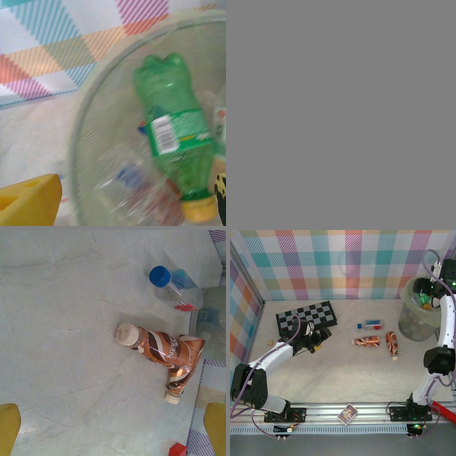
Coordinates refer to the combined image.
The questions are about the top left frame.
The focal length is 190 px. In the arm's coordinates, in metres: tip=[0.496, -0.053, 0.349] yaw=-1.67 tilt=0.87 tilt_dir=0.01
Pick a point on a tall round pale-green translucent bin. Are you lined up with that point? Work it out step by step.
Tall round pale-green translucent bin: at (87, 141)
Where the gripper would land if lowered straight down: (147, 187)
Error right in the image ~ -0.055 m
Error up in the image ~ 0.041 m
Image right, in the arm's axes = (cos(yaw), sin(yaw)) = (cos(-1.67), sin(-1.67)) = (-0.099, -0.995)
Image up, in the arm's axes = (-sin(yaw), cos(yaw)) = (0.995, -0.099)
Move = error right * image right + error up * image up = -0.055 * (-0.099, -0.995) + 0.041 * (0.995, -0.099) = (0.046, 0.051) m
Goal = tip + move = (0.496, -0.053) + (0.046, 0.051) = (0.542, -0.002) m
Distance to move = sqrt(0.046**2 + 0.051**2) = 0.069 m
Lined up (within 0.02 m)? 0.069 >= 0.02, so no
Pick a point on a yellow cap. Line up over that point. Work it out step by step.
Yellow cap: at (199, 210)
Where the gripper would land if lowered straight down: (147, 187)
Error right in the image ~ 0.042 m
Error up in the image ~ -0.019 m
Image right, in the arm's axes = (cos(yaw), sin(yaw)) = (cos(-1.67), sin(-1.67)) = (-0.099, -0.995)
Image up, in the arm's axes = (-sin(yaw), cos(yaw)) = (0.995, -0.099)
Move = error right * image right + error up * image up = 0.042 * (-0.099, -0.995) + (-0.019) * (0.995, -0.099) = (-0.023, -0.040) m
Goal = tip + move = (0.496, -0.053) + (-0.023, -0.040) = (0.473, -0.093) m
Distance to move = sqrt((-0.023)**2 + (-0.040)**2) = 0.046 m
Lined up before the move (within 0.02 m)? 0.046 >= 0.02, so no
